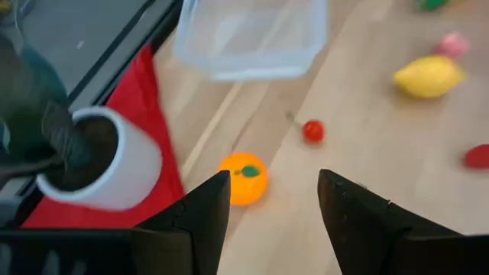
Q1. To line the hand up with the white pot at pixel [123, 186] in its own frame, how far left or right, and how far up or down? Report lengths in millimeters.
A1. The gripper should go 133 mm left and 71 mm down.

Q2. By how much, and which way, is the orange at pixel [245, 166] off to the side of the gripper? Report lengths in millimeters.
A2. 12 mm left, approximately.

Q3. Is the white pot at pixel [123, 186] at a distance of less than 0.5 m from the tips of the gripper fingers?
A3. Yes.

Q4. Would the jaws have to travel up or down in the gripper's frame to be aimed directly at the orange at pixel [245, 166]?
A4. For pointing at the orange at pixel [245, 166], the required vertical shift in gripper coordinates is down.

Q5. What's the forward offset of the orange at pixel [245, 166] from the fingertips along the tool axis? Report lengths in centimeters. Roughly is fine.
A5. Still 11 cm.

